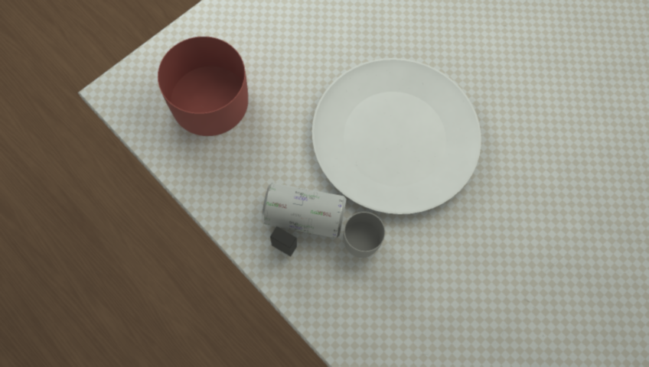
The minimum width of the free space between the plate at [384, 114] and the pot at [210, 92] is 114 mm.
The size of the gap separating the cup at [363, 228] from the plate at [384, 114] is 16 mm.
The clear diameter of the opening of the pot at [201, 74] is 134 mm.
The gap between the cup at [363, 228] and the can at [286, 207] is 5 mm.
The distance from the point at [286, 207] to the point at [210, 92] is 269 mm.
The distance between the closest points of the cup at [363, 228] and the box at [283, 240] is 72 mm.
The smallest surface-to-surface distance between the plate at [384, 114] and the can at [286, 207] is 7 mm.
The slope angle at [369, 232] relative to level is 0°.
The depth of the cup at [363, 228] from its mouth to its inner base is 48 mm.
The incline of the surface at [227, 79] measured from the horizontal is 0°.
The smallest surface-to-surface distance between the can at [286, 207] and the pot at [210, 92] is 129 mm.
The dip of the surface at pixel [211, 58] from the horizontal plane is 88°.
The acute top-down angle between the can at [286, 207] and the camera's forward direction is 84°.
